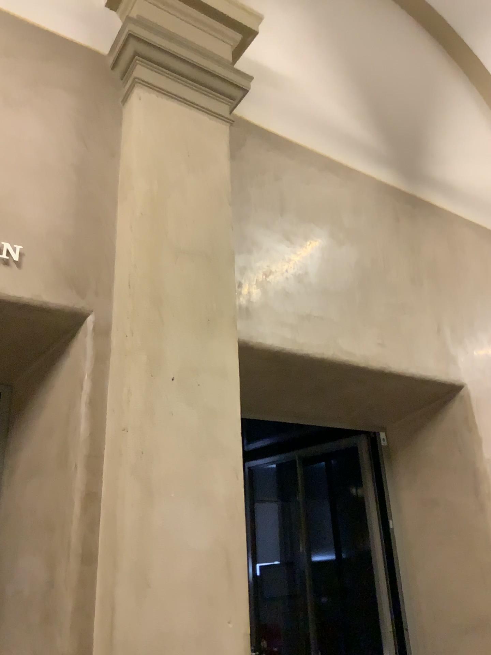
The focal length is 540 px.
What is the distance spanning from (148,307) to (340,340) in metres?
1.32

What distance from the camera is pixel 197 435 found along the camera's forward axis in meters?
2.19

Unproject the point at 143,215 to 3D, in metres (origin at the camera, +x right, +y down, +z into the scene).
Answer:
(-0.45, -0.47, 2.41)

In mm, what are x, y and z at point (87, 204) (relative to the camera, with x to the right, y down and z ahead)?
(-730, -537, 2514)

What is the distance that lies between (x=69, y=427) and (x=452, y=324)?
2.72m

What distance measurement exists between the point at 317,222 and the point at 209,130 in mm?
922

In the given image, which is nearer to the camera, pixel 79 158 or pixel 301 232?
pixel 79 158

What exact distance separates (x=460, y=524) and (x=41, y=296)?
286 centimetres

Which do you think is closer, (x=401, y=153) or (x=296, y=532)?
(x=401, y=153)

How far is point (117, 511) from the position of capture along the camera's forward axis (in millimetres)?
1942

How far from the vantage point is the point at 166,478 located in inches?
80.5

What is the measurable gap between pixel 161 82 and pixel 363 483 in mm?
2878

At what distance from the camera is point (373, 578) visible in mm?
3604

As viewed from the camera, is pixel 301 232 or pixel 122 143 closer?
pixel 122 143

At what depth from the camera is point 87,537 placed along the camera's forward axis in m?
1.99

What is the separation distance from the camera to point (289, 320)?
297cm

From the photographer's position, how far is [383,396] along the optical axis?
346cm

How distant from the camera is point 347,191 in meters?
3.71

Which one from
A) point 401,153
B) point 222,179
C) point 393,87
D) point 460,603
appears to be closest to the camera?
point 222,179

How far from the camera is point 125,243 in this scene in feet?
7.72

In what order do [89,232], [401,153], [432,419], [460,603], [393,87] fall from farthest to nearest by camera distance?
[393,87]
[401,153]
[432,419]
[460,603]
[89,232]

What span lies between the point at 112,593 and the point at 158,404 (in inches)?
26.5

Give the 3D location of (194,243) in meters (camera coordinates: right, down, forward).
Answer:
(-0.24, -0.37, 2.56)
